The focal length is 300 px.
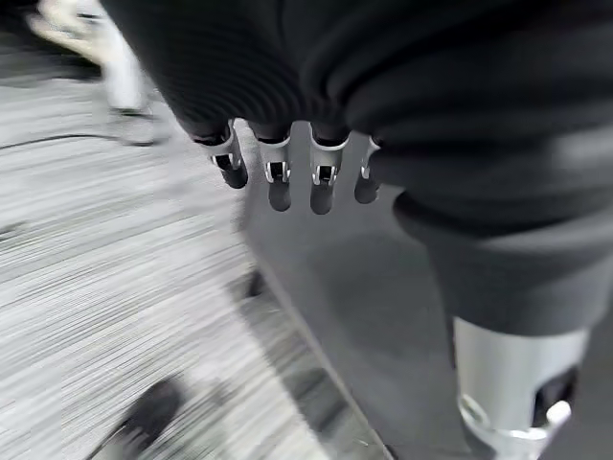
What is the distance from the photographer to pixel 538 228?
57 mm

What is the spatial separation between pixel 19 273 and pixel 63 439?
1.080ft

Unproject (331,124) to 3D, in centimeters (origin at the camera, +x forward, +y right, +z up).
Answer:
(8.3, 0.5, 3.4)

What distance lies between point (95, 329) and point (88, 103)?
2.068 feet

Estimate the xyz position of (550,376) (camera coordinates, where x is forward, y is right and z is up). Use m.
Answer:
(0.076, 0.060, -0.033)

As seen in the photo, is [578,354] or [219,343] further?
[219,343]

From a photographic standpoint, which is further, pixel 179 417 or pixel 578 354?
pixel 179 417

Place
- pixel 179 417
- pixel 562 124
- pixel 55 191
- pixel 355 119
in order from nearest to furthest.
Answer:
pixel 562 124
pixel 355 119
pixel 179 417
pixel 55 191

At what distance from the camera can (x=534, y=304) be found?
6.5 centimetres

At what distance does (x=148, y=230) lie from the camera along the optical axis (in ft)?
2.336

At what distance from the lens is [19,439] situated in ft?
1.543

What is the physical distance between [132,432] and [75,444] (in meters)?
0.085

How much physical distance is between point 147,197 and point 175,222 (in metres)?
0.097

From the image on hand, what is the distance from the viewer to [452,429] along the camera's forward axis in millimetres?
305

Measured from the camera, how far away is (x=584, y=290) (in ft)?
0.203

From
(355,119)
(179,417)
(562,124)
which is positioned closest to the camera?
(562,124)

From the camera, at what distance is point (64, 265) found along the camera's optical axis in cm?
62.3

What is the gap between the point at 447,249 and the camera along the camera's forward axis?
0.069 m

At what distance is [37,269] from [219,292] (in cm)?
35.4

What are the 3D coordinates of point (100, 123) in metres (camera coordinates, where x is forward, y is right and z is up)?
(0.808, -0.568, 0.332)

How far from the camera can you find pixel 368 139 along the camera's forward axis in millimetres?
255

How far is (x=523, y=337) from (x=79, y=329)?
71.8 centimetres

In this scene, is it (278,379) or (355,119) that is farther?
(278,379)
